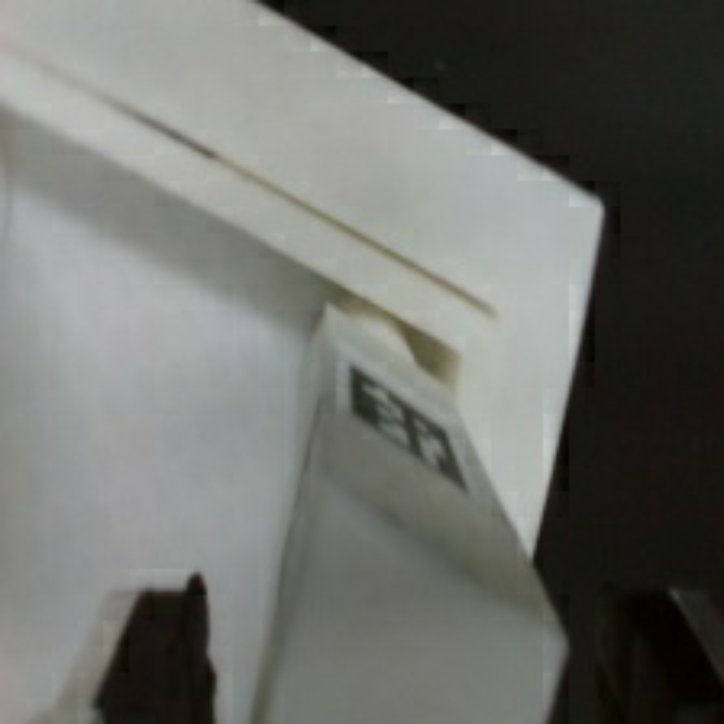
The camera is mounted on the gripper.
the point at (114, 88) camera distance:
11.3 cm.
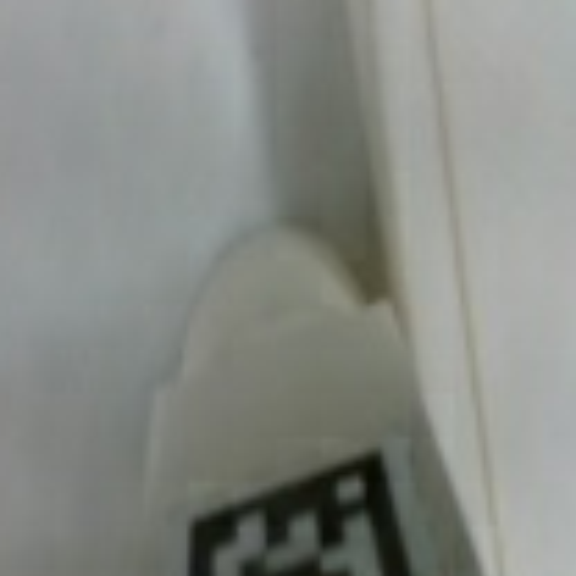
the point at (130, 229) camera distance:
13.8 cm.
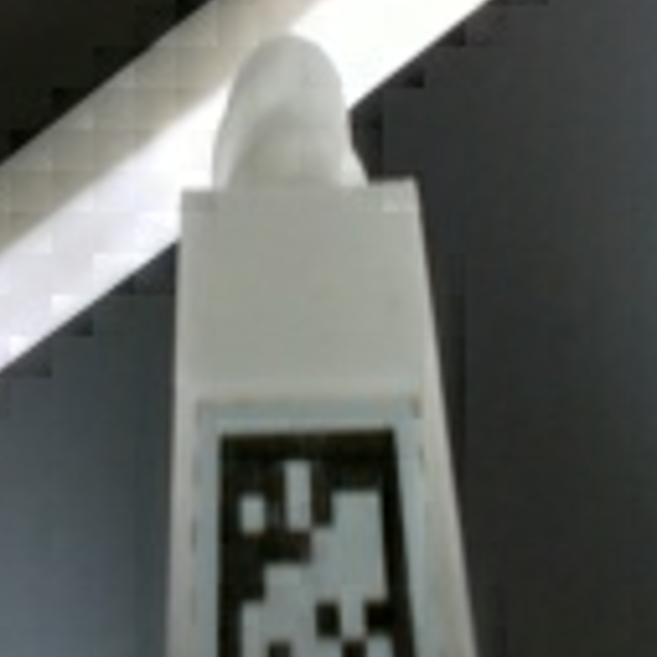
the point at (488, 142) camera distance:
27.9 cm.
